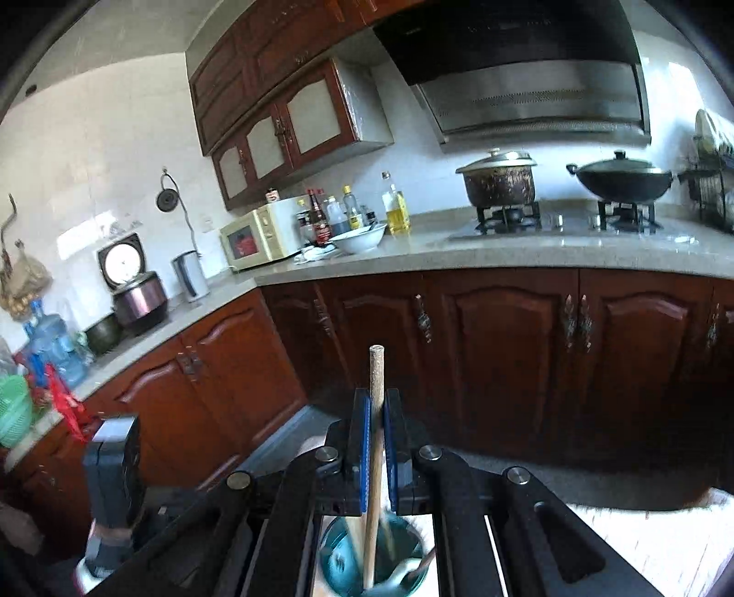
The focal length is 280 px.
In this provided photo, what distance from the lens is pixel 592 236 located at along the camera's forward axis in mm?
464

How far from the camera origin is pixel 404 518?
0.841 ft

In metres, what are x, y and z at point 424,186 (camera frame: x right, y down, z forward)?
(0.236, -0.612, 1.116)

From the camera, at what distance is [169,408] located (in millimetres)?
875

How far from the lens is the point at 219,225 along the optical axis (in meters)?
1.500

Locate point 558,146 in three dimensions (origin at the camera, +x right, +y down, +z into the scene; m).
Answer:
(0.693, -0.664, 0.712)

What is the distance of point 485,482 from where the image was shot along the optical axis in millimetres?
66

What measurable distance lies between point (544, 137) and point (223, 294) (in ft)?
4.646

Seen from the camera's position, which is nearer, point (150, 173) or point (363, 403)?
point (363, 403)

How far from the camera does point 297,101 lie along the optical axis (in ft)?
2.959

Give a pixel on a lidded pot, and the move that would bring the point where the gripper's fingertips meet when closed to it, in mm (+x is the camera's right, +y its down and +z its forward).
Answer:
(497,179), offset (335, -424, 494)

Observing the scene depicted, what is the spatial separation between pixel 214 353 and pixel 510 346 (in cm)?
107.3

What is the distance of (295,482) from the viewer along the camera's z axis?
0.205 feet

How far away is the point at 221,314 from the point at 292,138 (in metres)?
0.823

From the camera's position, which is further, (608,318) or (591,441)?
(591,441)

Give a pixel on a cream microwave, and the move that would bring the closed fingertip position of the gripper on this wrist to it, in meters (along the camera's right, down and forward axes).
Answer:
(257, 238), offset (-0.568, -0.479, 1.166)

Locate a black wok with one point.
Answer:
(622, 179)

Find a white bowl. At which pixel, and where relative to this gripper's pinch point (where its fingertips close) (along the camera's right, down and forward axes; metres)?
(360, 238), offset (-0.031, -0.304, 0.703)

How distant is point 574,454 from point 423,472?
0.974 metres

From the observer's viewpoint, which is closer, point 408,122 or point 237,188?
point 408,122

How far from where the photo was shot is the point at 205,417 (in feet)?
3.295
